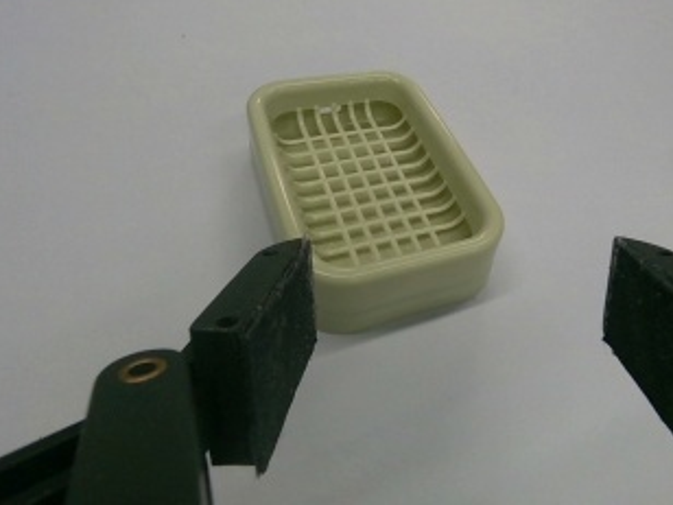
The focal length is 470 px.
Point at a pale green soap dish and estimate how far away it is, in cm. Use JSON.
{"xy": [374, 184], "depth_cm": 21.8}
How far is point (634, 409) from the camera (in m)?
0.175
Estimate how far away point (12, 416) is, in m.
0.148
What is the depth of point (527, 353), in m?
0.185
